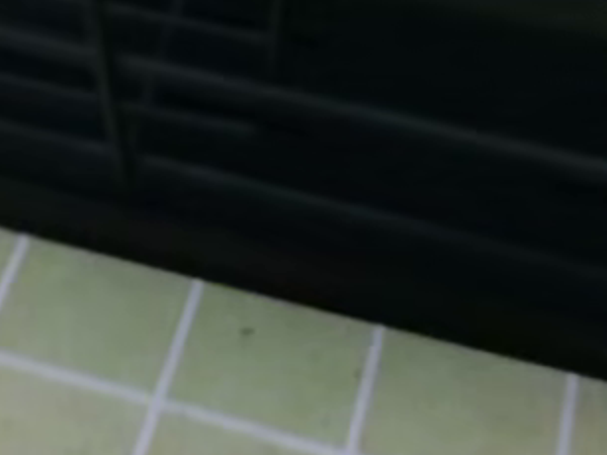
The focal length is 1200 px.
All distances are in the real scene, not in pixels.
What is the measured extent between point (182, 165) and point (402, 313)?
70 mm

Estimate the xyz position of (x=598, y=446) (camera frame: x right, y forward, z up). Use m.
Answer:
(0.073, 0.310, -0.055)

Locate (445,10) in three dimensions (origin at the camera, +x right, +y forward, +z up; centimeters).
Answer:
(4.1, 35.8, 6.4)

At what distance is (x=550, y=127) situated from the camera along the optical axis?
0.344 metres

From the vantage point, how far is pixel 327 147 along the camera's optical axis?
0.333 metres

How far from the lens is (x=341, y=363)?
31.5 cm

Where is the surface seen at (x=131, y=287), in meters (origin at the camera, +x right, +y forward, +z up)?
(-0.046, 0.321, -0.016)

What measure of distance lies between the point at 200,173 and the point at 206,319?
0.040 m

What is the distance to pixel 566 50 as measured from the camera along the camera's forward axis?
35.6 centimetres

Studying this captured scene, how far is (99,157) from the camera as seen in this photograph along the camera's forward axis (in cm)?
32.1

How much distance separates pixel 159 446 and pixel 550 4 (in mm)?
149

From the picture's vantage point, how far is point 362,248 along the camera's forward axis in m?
0.317

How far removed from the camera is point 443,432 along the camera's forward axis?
0.308 meters

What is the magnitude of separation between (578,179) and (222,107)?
0.099 m

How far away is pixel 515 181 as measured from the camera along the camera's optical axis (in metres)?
0.334

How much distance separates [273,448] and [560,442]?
72mm

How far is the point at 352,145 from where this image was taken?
0.334 m

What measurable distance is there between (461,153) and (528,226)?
0.028 metres
